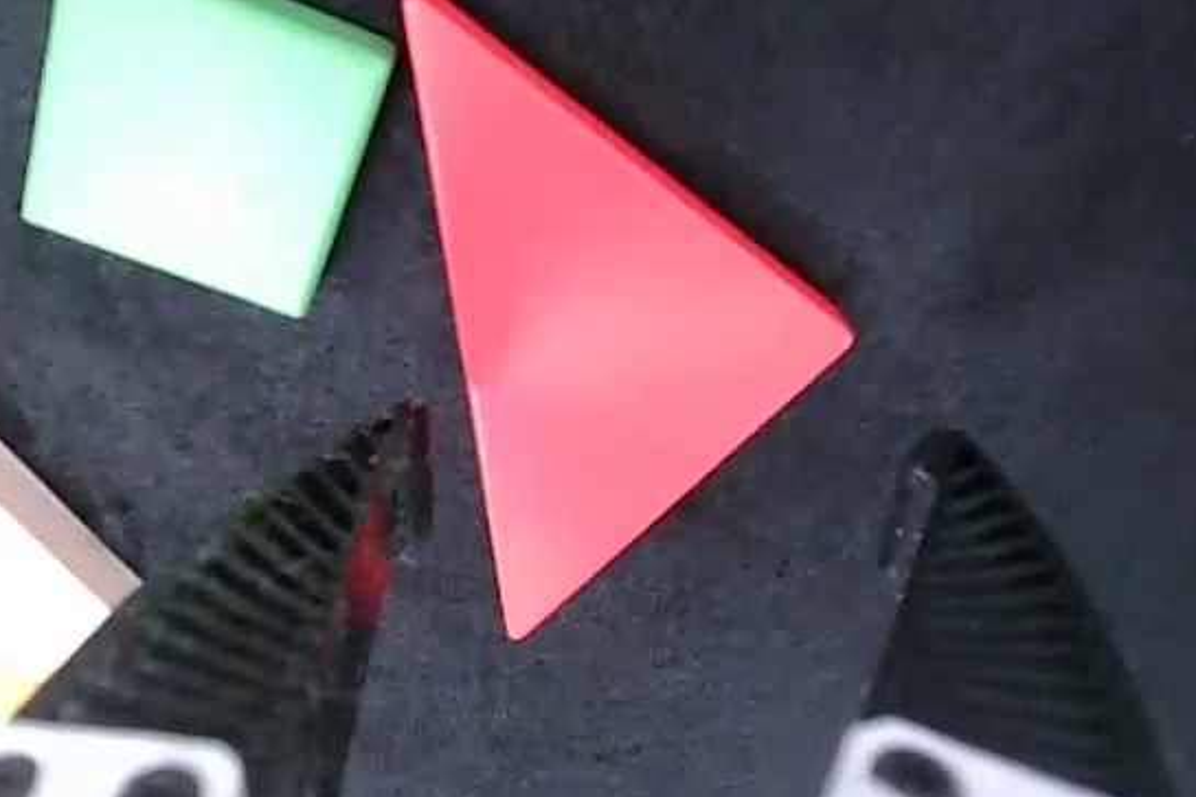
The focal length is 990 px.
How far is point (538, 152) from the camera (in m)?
0.118
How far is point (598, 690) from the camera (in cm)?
18.0
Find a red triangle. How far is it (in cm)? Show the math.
Pixel: (598, 337)
Edges: (453, 312), (776, 258)
Size in the image = √((776 − 453)² + (312 − 258)²) = 327 px
Actual size ≈ 4.2 cm
Depth = focal length × actual size ÷ size in the image = 990 × 4.2 ÷ 327 = 12.7 cm
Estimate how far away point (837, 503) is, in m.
0.154
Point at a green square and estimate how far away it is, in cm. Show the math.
Pixel: (200, 117)
Edges: (42, 65), (356, 177)
Size in the image = √((356 − 42)² + (177 − 65)²) = 333 px
Actual size ≈ 3.7 cm
Depth = focal length × actual size ÷ size in the image = 990 × 3.7 ÷ 333 = 11.0 cm
